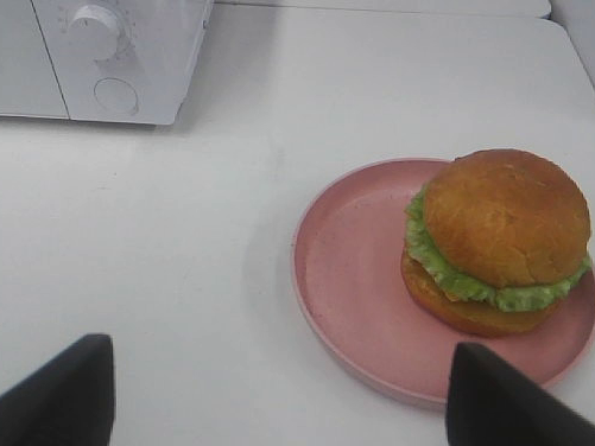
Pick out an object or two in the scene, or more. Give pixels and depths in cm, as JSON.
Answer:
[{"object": "pink plate", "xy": [359, 284], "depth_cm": 41.6}, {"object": "burger", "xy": [500, 236], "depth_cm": 33.9}]

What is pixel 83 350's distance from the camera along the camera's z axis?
0.104 meters

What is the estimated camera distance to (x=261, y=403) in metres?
0.355

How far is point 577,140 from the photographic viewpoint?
1.713 feet

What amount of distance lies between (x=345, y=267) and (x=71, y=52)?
0.874 feet

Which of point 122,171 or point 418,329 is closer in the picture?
point 418,329

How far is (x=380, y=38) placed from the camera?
2.038 feet

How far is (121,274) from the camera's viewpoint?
419 mm

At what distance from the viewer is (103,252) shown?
0.432 m

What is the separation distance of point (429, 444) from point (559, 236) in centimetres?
13.9

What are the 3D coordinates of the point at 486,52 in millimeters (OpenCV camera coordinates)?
(191, -173, 609)

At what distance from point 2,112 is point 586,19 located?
1.833 ft

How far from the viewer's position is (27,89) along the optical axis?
1.599ft

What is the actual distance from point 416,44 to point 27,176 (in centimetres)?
39.4

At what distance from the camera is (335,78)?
0.574 metres

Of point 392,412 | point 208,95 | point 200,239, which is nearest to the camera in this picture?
point 392,412

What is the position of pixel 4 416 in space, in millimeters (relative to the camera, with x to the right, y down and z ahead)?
(-40, 27, 82)

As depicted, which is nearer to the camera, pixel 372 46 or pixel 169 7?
pixel 169 7
